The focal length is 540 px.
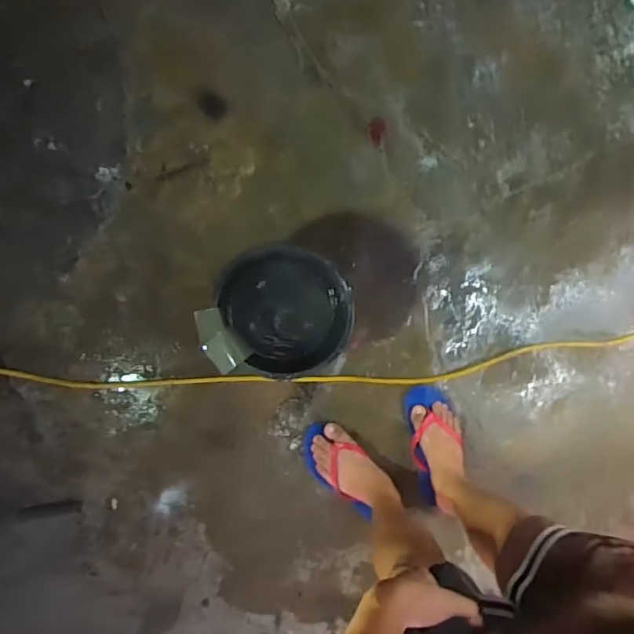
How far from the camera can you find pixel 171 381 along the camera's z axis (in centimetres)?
121.8

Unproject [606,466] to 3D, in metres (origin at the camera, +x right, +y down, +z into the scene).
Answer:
(0.730, 0.376, 1.360)

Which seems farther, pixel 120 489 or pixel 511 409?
pixel 511 409

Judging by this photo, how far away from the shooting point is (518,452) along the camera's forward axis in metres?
1.325

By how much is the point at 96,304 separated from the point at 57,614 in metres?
0.651

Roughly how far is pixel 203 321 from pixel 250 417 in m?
0.320

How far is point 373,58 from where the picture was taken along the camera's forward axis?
1300 mm

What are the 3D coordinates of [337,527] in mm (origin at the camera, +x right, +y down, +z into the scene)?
(46, 485, 1244)

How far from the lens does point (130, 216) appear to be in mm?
1213

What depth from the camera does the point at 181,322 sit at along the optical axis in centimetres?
142.6

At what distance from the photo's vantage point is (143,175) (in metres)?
1.193

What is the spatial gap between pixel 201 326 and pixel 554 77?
1051mm

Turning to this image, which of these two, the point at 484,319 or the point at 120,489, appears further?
the point at 484,319

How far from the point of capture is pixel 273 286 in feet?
3.658

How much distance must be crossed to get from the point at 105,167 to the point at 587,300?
117.9 centimetres

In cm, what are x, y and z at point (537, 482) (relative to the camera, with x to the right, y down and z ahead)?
(54.5, 40.9, 133.2)

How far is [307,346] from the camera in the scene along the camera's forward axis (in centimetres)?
115.4

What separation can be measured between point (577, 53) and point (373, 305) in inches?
32.12

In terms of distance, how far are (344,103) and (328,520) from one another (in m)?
0.966

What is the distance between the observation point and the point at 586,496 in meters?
1.348

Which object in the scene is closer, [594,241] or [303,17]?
[303,17]
